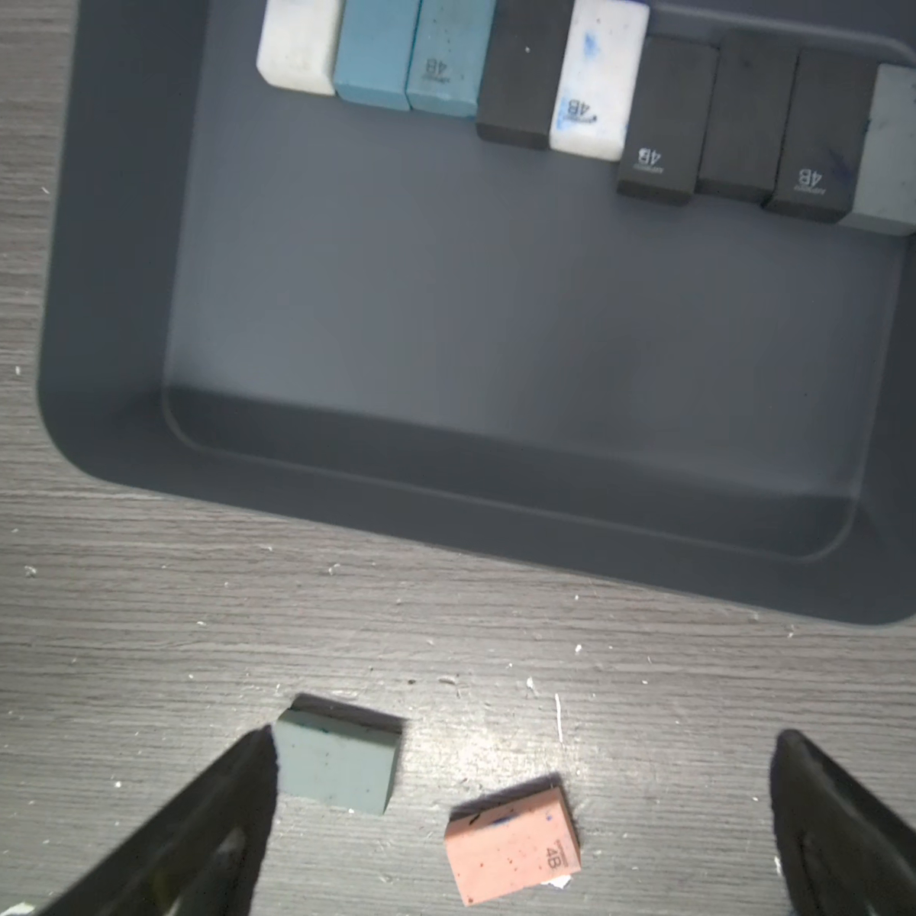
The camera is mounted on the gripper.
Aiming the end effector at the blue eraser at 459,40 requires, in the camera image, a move up.
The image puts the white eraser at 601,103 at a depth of 0.167 m.
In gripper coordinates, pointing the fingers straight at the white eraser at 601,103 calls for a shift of 0.020 m to the right and 0.110 m up.
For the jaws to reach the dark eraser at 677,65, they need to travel 0.045 m to the right, 0.121 m up and 0.141 m forward.
